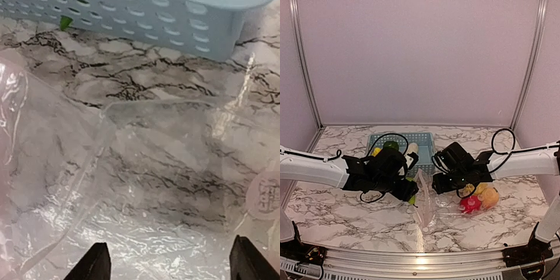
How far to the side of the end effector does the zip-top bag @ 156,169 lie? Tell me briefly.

Should be 0.007 meters left.

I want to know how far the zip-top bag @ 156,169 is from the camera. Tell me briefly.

0.157 meters from the camera.

